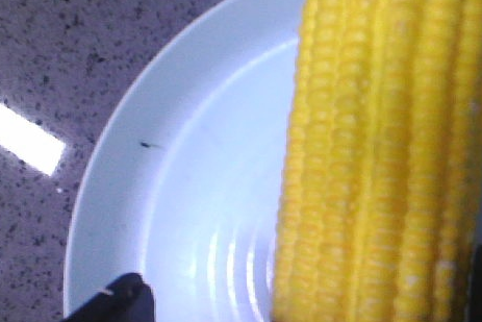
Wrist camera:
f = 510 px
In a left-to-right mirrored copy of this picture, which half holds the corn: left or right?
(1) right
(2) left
2
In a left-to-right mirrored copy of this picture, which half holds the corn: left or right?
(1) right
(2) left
2
